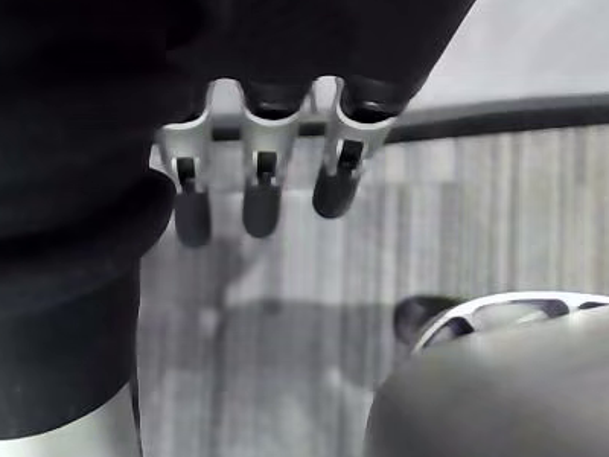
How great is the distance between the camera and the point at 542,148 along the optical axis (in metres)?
0.602

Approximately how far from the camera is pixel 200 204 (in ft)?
0.540

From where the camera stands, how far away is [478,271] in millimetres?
579

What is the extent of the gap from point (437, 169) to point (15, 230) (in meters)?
0.597

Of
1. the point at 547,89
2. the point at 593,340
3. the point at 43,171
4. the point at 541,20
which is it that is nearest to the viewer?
the point at 43,171

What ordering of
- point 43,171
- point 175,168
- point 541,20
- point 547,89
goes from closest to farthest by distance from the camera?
1. point 43,171
2. point 175,168
3. point 541,20
4. point 547,89

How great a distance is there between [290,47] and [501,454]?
0.086 metres

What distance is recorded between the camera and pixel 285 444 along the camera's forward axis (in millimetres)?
554

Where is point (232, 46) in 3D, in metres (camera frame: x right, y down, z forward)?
(-0.013, -0.031, 0.083)

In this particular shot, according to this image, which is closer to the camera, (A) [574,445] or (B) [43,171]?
(B) [43,171]

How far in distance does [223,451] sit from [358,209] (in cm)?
35.7

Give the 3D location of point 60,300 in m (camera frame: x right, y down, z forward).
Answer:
(-0.032, 0.009, 0.057)

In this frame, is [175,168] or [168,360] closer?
[175,168]

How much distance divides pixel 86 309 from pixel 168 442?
0.593 metres

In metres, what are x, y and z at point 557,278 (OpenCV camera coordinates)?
(0.291, 0.059, 0.569)

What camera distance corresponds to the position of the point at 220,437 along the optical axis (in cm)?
56.2

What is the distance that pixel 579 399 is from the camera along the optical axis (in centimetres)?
9.5

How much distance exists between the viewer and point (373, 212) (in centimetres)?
60.7

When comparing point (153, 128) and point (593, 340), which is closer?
point (153, 128)

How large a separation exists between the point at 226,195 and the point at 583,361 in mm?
556

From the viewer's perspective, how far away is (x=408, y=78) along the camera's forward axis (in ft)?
0.359

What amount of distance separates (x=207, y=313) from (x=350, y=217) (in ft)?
0.741

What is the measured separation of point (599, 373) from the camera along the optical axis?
102 mm
